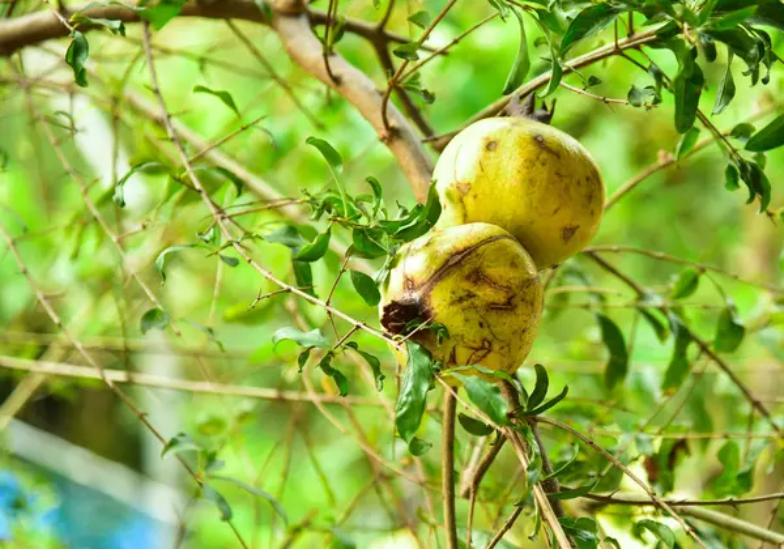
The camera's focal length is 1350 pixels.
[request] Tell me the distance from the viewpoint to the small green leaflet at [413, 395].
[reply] Approximately 22.5 in
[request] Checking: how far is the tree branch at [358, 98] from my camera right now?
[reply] Approximately 30.5 in
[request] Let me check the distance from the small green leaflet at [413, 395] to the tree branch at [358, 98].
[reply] Approximately 10.0 in
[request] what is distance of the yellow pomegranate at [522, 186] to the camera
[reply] Approximately 26.1 in
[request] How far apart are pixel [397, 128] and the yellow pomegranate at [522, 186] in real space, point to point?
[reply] Approximately 4.2 in
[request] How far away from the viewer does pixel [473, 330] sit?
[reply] Approximately 24.6 in
